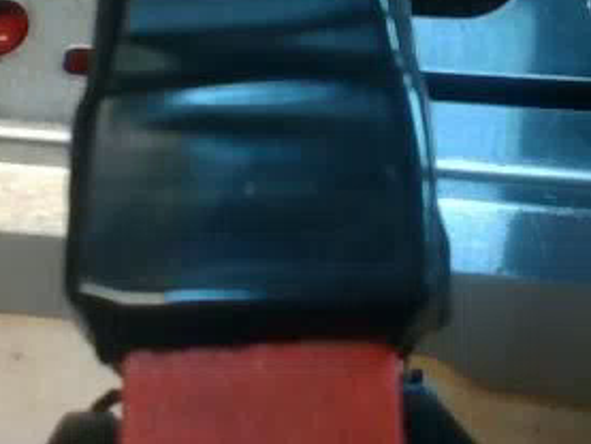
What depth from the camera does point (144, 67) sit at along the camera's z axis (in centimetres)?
9.5

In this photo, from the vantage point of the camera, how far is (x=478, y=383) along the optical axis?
241 millimetres

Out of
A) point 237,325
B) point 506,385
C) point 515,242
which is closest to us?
point 237,325

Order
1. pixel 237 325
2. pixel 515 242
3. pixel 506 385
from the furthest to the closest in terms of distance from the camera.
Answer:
1. pixel 506 385
2. pixel 515 242
3. pixel 237 325

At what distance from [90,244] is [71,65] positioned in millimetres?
117

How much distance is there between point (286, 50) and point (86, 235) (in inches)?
0.78

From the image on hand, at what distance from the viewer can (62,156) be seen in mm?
200

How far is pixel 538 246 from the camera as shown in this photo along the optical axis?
19.3cm

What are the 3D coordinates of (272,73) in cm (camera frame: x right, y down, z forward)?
(-0.2, -1.1, 9.4)

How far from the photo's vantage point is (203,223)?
0.091m

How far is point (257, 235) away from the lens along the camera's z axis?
3.56 inches

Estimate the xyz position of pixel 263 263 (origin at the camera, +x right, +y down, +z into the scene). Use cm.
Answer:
(-0.2, 0.3, 9.0)

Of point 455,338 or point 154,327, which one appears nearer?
point 154,327

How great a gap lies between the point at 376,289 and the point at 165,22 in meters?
0.025

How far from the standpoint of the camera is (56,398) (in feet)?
0.799

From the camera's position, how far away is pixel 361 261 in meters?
0.090

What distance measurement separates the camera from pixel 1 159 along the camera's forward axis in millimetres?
200

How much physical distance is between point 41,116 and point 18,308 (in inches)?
1.48

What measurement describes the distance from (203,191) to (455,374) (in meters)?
0.157

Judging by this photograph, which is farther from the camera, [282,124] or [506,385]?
[506,385]

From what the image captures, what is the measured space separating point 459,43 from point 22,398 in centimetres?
10.6

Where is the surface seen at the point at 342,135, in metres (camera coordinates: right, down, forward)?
(0.003, -0.006, 0.092)

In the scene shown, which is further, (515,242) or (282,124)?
(515,242)
